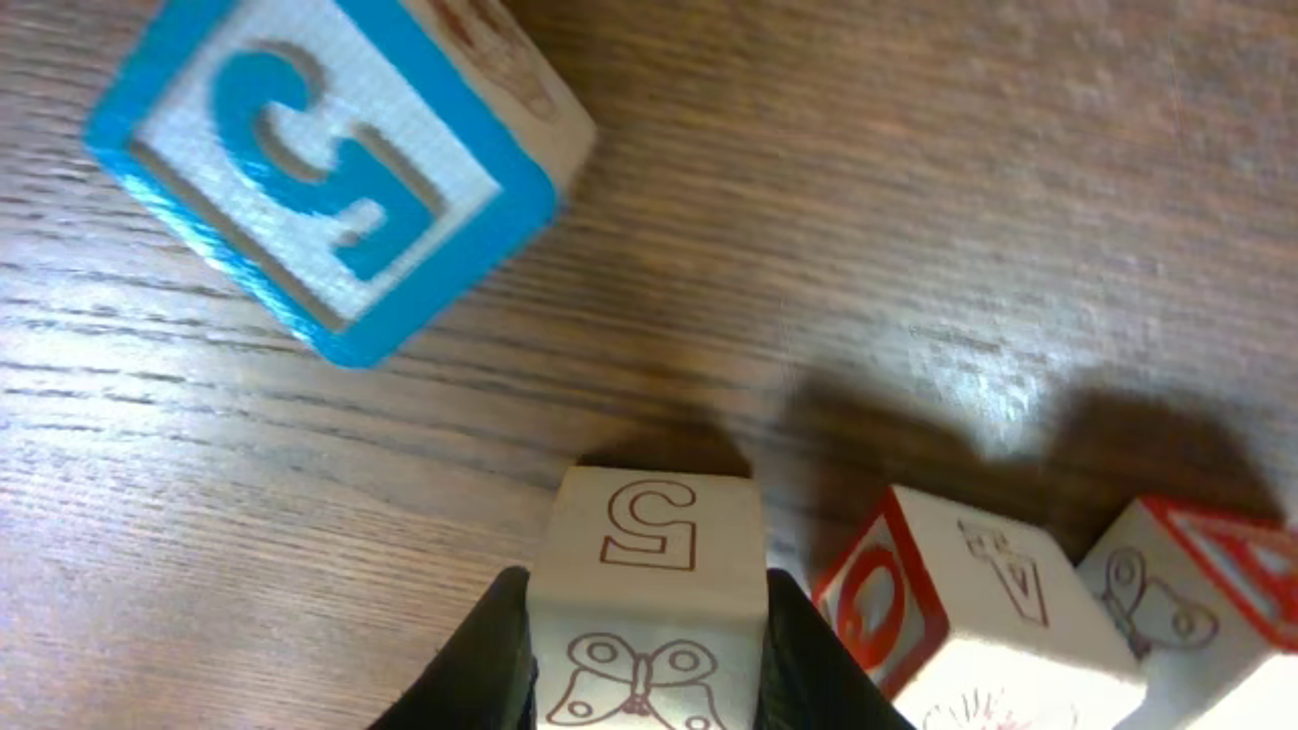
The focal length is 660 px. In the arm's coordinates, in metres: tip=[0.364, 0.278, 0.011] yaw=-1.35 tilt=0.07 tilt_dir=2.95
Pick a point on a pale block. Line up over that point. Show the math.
Pale block: pixel (645, 589)
Spot straight below the gripper: (641, 604)
Offset right in the picture: about 0.001 m
Offset up in the picture: about 0.012 m
Picture right, in the arm's axes = (cos(yaw), sin(yaw)) = (cos(-1.35), sin(-1.35)) = (0.219, -0.976)
Picture up, in the arm's axes = (-sin(yaw), cos(yaw)) = (0.976, 0.219)
Move = offset right * picture right + offset up * picture up = 0.001 * (0.219, -0.976) + 0.012 * (0.976, 0.219) = (0.012, 0.002) m
New position = tip + move = (0.364, 0.278) + (0.012, 0.002) = (0.376, 0.280) m
Distance to move = sqrt(0.012^2 + 0.002^2) = 0.012 m
Already lined up (within 0.02 m)? 0.012 < 0.02, so yes
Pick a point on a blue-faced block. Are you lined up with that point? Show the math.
Blue-faced block: pixel (349, 138)
Spot straight below the gripper: (641, 604)
Offset right in the picture: about -0.024 m
Offset up in the picture: about 0.066 m
Picture right, in the arm's axes = (cos(yaw), sin(yaw)) = (cos(-1.35), sin(-1.35)) = (0.219, -0.976)
Picture up, in the arm's axes = (-sin(yaw), cos(yaw)) = (0.976, 0.219)
Move = offset right * picture right + offset up * picture up = -0.024 * (0.219, -0.976) + 0.066 * (0.976, 0.219) = (0.059, 0.038) m
New position = tip + move = (0.364, 0.278) + (0.059, 0.038) = (0.423, 0.316) m
Distance to move = sqrt(0.059^2 + 0.038^2) = 0.070 m
Lined up (within 0.02 m)? 0.070 >= 0.02, so no
